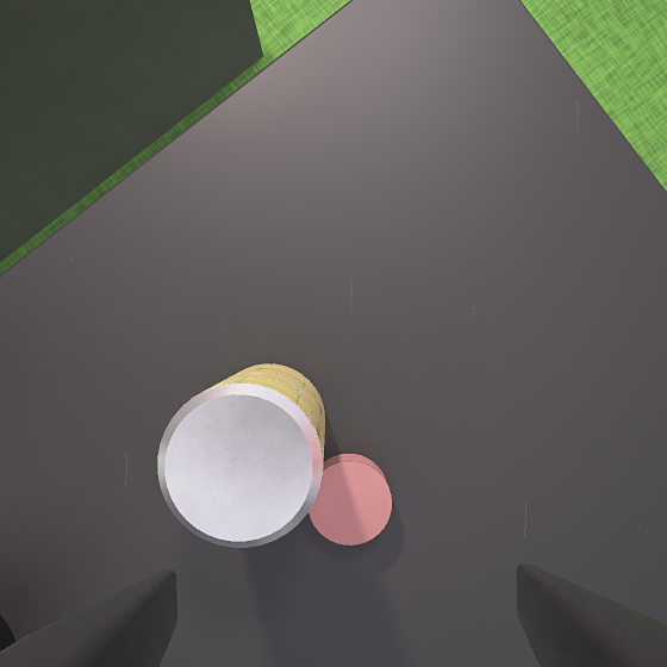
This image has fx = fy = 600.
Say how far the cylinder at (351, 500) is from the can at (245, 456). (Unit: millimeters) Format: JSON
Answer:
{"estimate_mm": 121}
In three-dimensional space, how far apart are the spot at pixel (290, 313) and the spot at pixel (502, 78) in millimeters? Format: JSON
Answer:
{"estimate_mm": 187}
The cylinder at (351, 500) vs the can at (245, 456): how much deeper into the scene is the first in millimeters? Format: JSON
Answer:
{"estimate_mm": 102}
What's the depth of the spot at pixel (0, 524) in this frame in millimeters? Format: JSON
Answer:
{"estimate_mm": 359}
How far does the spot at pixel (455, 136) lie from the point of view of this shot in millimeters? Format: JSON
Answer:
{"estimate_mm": 356}
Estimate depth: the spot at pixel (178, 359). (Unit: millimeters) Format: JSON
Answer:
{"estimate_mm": 358}
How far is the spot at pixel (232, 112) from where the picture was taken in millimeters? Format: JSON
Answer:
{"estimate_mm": 355}
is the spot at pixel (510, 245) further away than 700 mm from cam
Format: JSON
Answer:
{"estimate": false}
